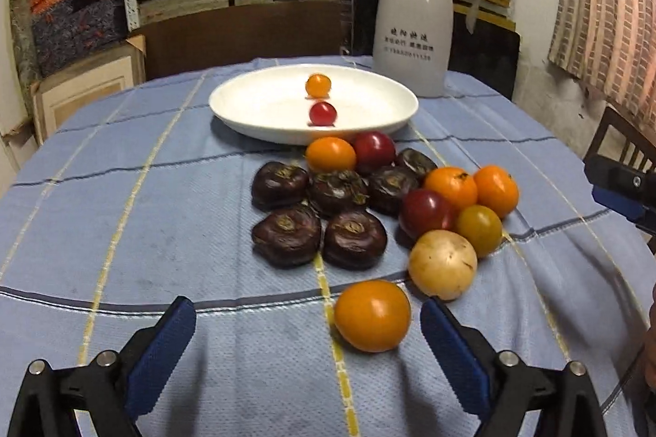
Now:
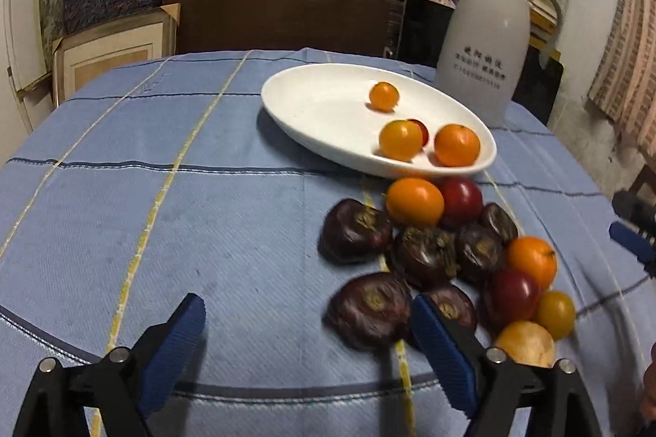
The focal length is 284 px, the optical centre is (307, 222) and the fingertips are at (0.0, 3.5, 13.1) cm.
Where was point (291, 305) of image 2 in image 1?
[228, 241]
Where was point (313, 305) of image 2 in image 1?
[245, 239]
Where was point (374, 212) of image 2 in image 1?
[295, 168]
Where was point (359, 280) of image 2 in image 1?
[276, 213]
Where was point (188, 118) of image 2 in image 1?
[157, 131]
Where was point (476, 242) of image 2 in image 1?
[387, 178]
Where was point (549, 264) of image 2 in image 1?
[464, 184]
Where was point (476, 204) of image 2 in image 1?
[388, 149]
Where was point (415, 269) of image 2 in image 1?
[326, 202]
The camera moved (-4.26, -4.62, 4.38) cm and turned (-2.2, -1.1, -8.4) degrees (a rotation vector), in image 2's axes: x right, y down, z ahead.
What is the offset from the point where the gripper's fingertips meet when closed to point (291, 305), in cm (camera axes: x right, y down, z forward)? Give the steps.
Match in image 1: (228, 241)
Lens distortion: small
Corrected for the turn = (228, 241) rotated by (2.2, 1.1, 8.4) degrees = (233, 219)
Shift in y = 219 - 305 = -86 px
Pixels from centre = 219 - 222 = -3 px
Depth = (focal length * move down - pixels from centre * move ahead) / shift = (284 * (-4.62) - (-3) * 4.38) / (-86) = (-1312.08 - (-13.14)) / (-86) = -1298.94 / (-86) = 15.1 cm
Right of the camera ≈ -0.9 cm
Down from the camera ≈ 4.6 cm
From the fingertips = (right, down, depth) - fingertips = (-0.9, 4.6, 15.1) - (0.0, 3.5, 13.1) = (-0.9, 1.1, 2.0) cm
Would the fingertips close on that exact spot? no
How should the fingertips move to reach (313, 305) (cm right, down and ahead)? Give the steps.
Match in image 1: (245, 239)
Lens distortion: small
Corrected for the turn = (245, 239) rotated by (2.2, 1.1, 8.4) degrees = (250, 219)
Shift in y = 219 - 305 = -86 px
Pixels from centre = 219 - 222 = -3 px
Depth = (focal length * move down - pixels from centre * move ahead) / shift = (284 * (-4.62) - (-3) * 4.38) / (-86) = (-1312.08 - (-13.14)) / (-86) = -1298.94 / (-86) = 15.1 cm
Right of the camera ≈ 0.3 cm
Down from the camera ≈ 4.6 cm
From the fingertips = (right, down, depth) - fingertips = (0.3, 4.6, 15.1) - (0.0, 3.5, 13.1) = (0.3, 1.1, 2.0) cm
Would the fingertips close on that exact spot? no
